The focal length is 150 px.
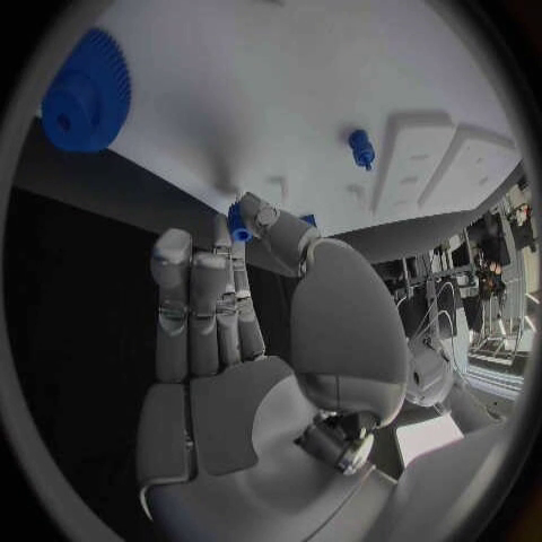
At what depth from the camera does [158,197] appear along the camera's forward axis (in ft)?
0.396

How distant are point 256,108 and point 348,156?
7.1cm

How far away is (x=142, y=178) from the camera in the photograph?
9.3 centimetres

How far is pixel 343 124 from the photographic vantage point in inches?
2.70

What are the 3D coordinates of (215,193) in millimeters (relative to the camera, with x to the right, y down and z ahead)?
(-47, -55, 127)

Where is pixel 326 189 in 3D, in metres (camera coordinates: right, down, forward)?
(0.056, -0.061, 0.129)

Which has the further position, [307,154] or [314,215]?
[314,215]

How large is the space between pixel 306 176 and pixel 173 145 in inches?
3.99

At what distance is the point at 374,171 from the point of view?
3.91 inches

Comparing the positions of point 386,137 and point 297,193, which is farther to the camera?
point 297,193

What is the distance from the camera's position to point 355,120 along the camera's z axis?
6.4 centimetres

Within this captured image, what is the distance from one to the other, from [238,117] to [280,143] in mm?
30

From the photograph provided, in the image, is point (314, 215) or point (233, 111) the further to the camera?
point (314, 215)

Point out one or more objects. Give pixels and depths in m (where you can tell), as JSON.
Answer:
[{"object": "blue gear", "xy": [85, 92]}, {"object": "blue peg", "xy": [361, 148], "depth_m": 0.070}, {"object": "board", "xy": [261, 102], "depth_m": 0.060}]

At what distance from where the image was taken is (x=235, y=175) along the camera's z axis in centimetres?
11.0

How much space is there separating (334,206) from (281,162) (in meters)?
0.086

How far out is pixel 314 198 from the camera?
0.468 feet

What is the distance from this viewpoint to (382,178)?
0.100 meters
